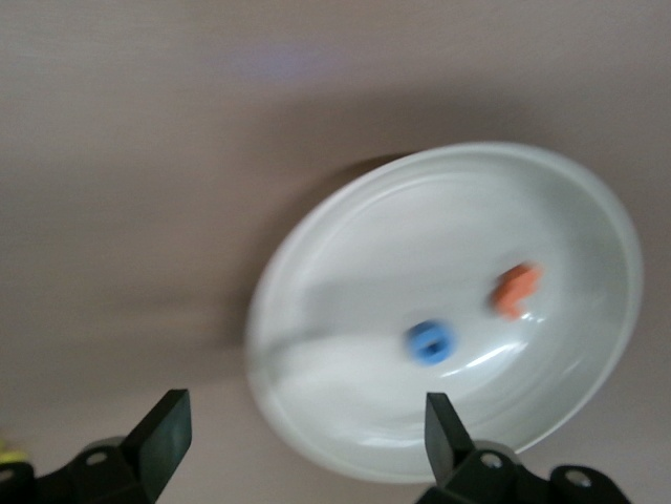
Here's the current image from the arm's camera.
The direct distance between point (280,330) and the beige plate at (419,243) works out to 8 cm.
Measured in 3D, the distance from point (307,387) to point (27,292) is 15 cm.
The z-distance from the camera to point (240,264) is 20 cm.
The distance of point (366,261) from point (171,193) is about 10 cm.
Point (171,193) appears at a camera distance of 18 cm.
